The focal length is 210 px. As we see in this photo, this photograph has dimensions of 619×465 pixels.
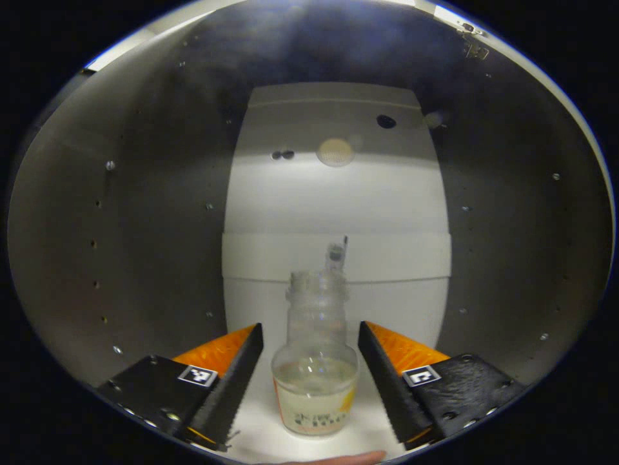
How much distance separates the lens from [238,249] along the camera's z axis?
295 millimetres

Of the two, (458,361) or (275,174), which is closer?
(458,361)

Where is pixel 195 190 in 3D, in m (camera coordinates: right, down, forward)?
(-0.141, -0.058, 0.218)

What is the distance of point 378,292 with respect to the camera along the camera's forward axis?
0.280 meters

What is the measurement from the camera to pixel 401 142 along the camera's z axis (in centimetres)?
30.2

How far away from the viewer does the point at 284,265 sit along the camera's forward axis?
289 millimetres

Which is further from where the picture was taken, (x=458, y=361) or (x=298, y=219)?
(x=298, y=219)

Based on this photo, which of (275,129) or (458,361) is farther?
(275,129)

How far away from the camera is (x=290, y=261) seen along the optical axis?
289 millimetres

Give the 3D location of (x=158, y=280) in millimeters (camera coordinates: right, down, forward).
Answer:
(-149, 52, 154)

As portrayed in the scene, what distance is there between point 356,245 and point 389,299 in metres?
0.109

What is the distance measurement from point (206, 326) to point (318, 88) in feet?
1.708

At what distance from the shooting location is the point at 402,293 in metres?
0.277

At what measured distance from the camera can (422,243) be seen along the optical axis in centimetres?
28.0

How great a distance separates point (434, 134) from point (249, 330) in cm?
42.7

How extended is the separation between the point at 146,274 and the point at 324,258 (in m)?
0.227

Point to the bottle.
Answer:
[315, 371]

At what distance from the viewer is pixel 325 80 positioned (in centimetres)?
32.1
